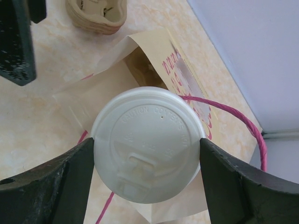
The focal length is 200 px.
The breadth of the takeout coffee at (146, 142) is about 0.081m.
